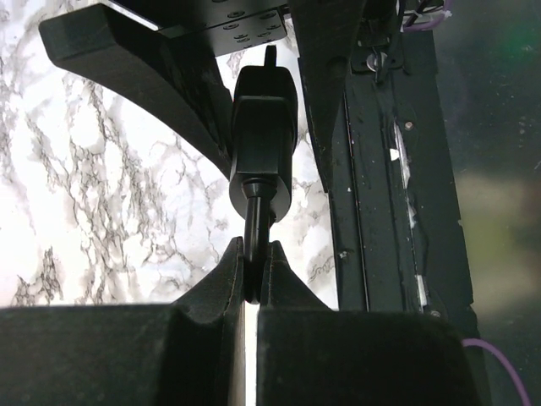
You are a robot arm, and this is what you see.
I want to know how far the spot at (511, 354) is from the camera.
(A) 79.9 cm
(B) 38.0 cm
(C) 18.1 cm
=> B
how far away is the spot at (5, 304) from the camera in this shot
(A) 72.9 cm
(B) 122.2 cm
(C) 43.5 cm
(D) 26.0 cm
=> C
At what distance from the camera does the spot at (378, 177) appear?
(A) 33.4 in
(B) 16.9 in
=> B
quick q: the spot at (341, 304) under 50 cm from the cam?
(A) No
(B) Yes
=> B
